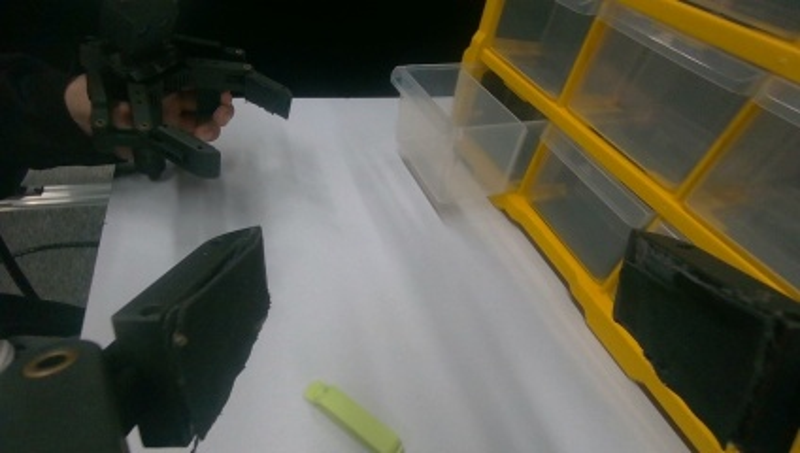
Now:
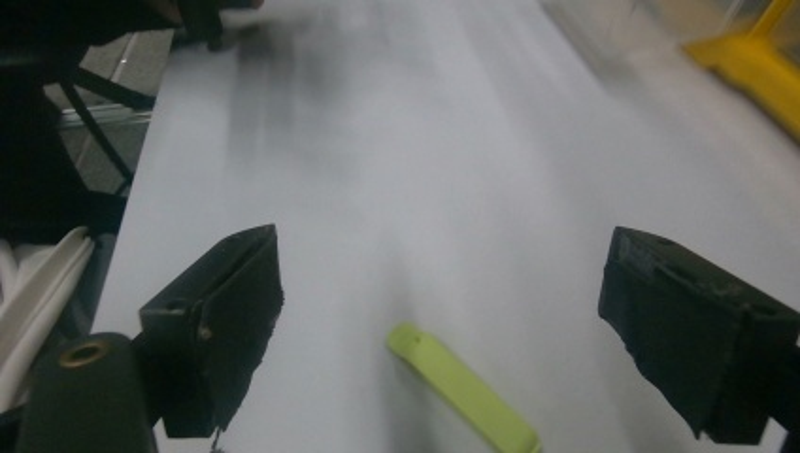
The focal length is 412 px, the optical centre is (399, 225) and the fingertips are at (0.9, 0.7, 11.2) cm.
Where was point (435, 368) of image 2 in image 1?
[338, 406]
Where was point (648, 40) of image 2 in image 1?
[469, 190]
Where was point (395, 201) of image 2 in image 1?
[307, 297]
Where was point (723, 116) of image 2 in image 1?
[509, 240]
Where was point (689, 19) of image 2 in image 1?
[489, 178]
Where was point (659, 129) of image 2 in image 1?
[474, 249]
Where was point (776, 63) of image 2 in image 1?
[530, 211]
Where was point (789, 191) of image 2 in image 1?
[541, 287]
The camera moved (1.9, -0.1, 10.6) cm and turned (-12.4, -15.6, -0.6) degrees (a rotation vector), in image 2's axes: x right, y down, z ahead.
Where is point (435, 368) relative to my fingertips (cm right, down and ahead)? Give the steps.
In image 1: (338, 406)
Lens distortion: small
With the camera's turn undone = (338, 406) rotated by (12.4, 15.6, 0.6) degrees = (450, 307)
Disparity in y = 307 - 368 = -61 px
Pixels from centre = 307 - 225 = 82 px
Depth = (focal length * move down - pixels from centre * move ahead) / disparity = (412 * (-0.1) - 82 * 10.6) / (-61) = (-41.2 - 869.2) / (-61) = -910.4 / (-61) = 14.9 cm
Right of the camera = (x - centre x) * depth / focal length = (435 - 399) * 14.9 / 412 = 1.3 cm
Down from the camera = (y - centre y) * depth / focal length = (368 - 225) * 14.9 / 412 = 5.2 cm
From the fingertips = (right, down, depth) - fingertips = (1.3, 5.2, 14.9) - (0.9, 0.7, 11.2) = (0.4, 4.5, 3.7) cm
Would closing now pinch that exact spot? no
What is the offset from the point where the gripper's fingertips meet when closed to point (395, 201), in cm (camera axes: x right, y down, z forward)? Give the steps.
In image 1: (307, 297)
Lens distortion: small
With the camera's turn undone = (307, 297) rotated by (12.4, 15.6, 0.6) degrees = (421, 206)
Disparity in x = 421 - 395 = 26 px
Pixels from centre = 421 - 399 = 22 px
Depth = (focal length * move right - pixels from centre * move ahead) / disparity = (412 * 1.9 - 22 * 10.6) / 26 = (782.8 - 233.2) / 26 = 549.6 / 26 = 21.1 cm
Right of the camera = (x - centre x) * depth / focal length = (395 - 399) * 21.1 / 412 = -0.2 cm
Down from the camera = (y - centre y) * depth / focal length = (201 - 225) * 21.1 / 412 = -1.2 cm
From the fingertips = (right, down, depth) - fingertips = (-0.2, -1.2, 21.1) - (0.9, 0.7, 11.2) = (-1.1, -1.9, 9.9) cm
Would closing now pinch that exact spot? no
